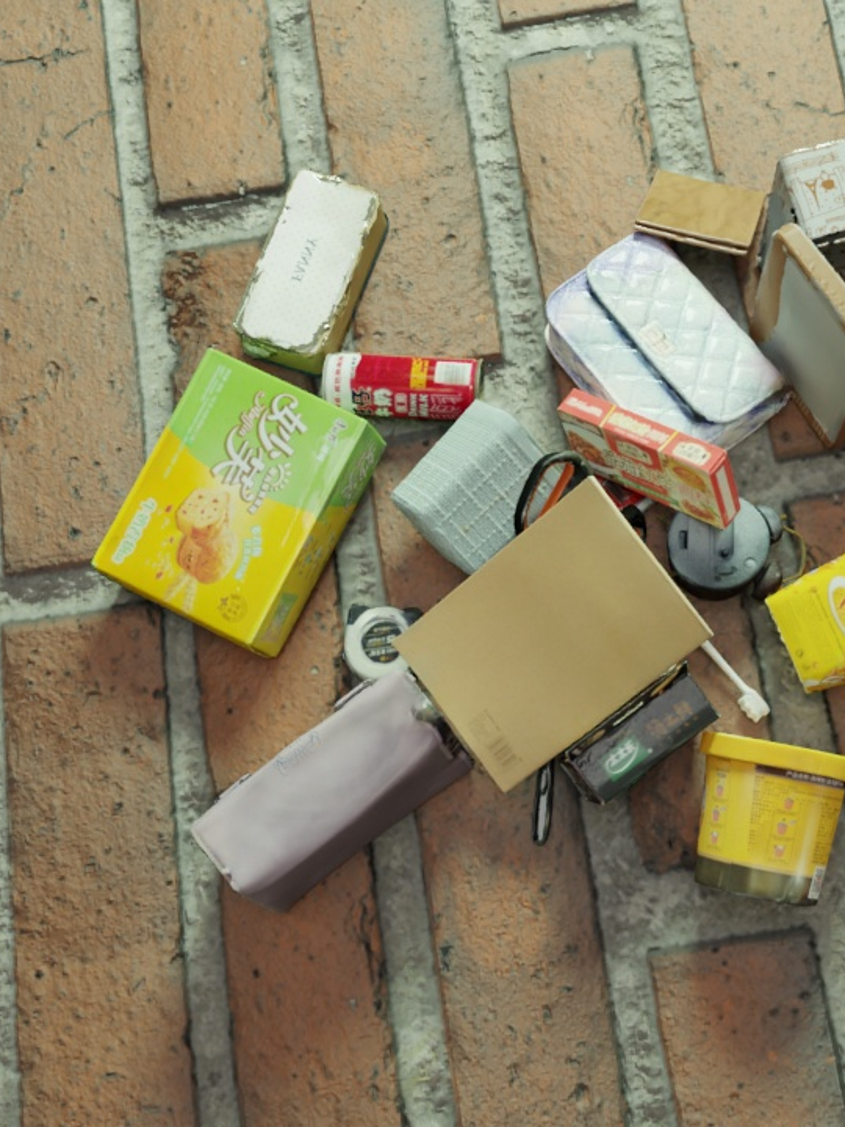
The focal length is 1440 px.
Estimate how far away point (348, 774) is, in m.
1.042
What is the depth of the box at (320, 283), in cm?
125.3
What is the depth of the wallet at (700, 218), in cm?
123.5
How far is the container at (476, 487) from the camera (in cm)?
116.4
